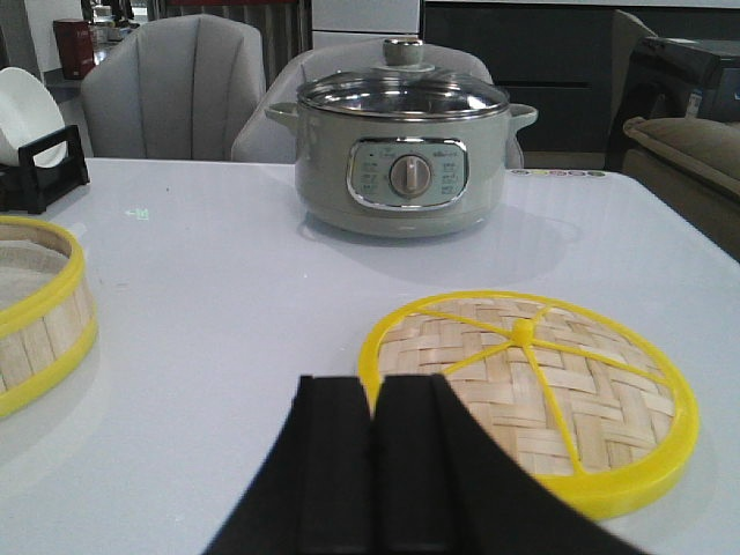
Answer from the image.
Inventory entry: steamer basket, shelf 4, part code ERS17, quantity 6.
At what distance from the camera does the woven-bamboo lid near [526, 394] appear?
13.7 inches
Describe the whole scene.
A pale table holds several kitchen items, including an electric pot near the back and woven pieces with yellow rims closer to the camera. Grey upholstered chairs stand behind the table, with dark cabinets beyond them. Dark gripper fingers reach in from the bottom of the view.
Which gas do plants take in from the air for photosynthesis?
Carbon dioxide
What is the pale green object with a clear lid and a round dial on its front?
It is an electric cooking pot.
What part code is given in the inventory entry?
The part code is ERS17.
What distance is pixel [30, 453] from the camera at?
13.4 inches
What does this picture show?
It shows a robot gripper's view of a white table with an electric pot, a woven lid and a woven basket with yellow rims, and chairs behind.
